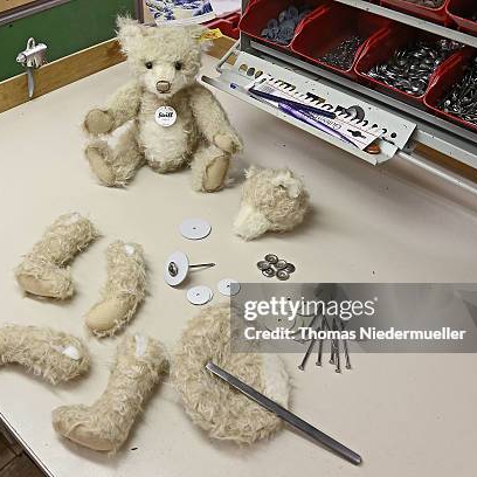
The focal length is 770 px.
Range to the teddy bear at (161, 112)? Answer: ~112.6 cm.
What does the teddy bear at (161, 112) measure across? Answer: ~20.5 cm.
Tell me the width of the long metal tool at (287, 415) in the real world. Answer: ~1.2 cm.
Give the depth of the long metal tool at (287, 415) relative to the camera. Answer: ~86.8 cm.
